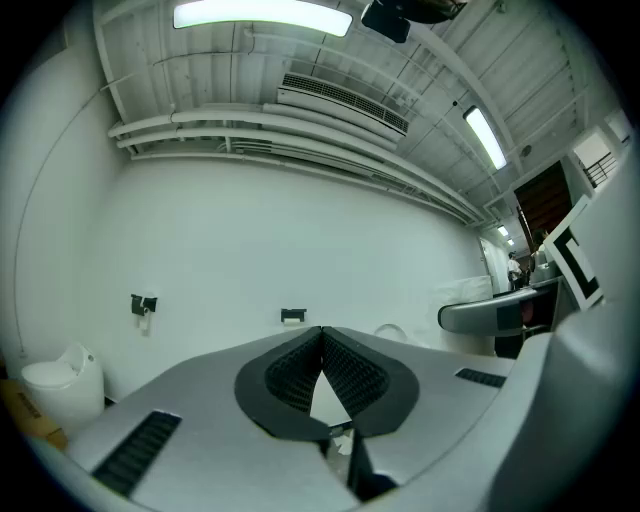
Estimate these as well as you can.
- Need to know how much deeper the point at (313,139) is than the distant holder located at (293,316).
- 22 cm
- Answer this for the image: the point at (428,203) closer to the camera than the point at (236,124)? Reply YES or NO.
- NO
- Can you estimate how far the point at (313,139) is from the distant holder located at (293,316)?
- 165 cm
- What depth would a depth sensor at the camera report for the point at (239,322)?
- 97 cm
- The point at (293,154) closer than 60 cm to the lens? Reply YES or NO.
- NO
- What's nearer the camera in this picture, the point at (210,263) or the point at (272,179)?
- the point at (210,263)
